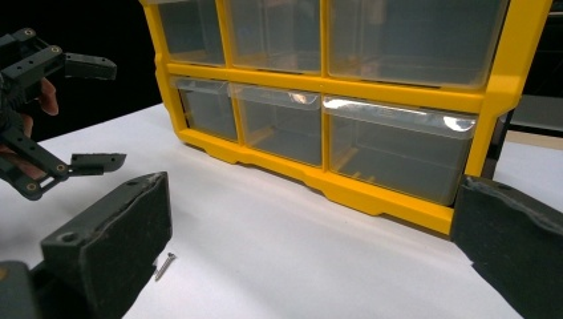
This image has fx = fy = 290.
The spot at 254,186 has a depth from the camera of 0.326 meters.
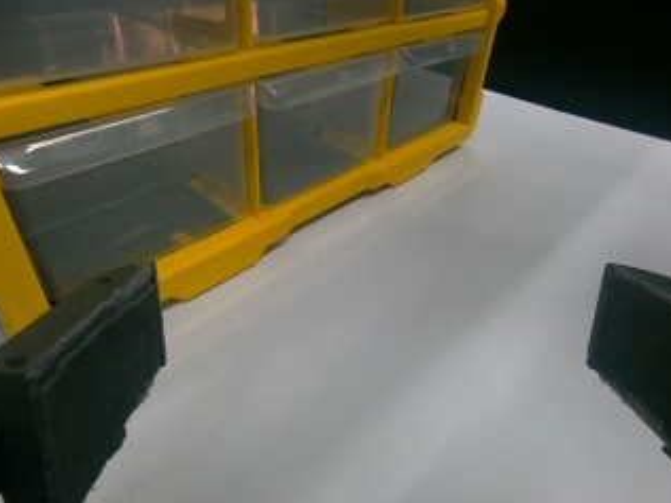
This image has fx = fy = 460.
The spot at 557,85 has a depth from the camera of 0.667 meters.
